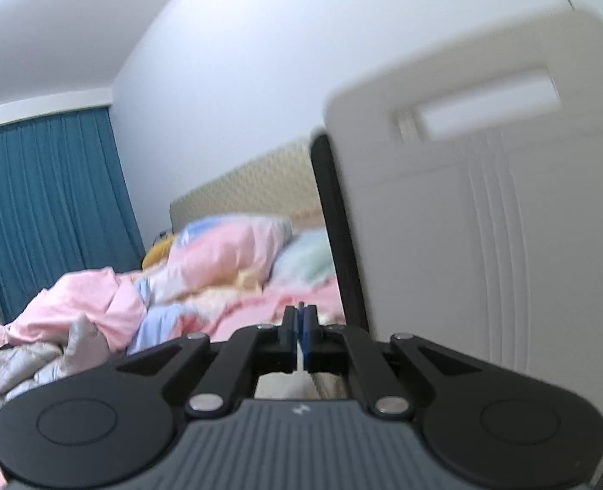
1. What depth does the camera see the point at (x=114, y=63) at?
approx. 2.32 meters
2. camera to the point at (x=234, y=30) distance pls
approx. 1.51 meters
3. Find the distance between the bed at (x=178, y=286) and the point at (x=125, y=169).
approx. 2.53 meters
4. Find the depth of the point at (x=125, y=169).
approx. 2.84 meters
5. Depth of the bed at (x=178, y=286) from the viewer?
approx. 0.95 meters
6. What is the distance between the camera and the point at (x=566, y=284)?
approx. 0.18 meters
7. i need the depth for the point at (x=471, y=265)
approx. 0.24 meters
8. Tell me the distance from the viewpoint to the point at (x=97, y=242).
approx. 2.61 meters
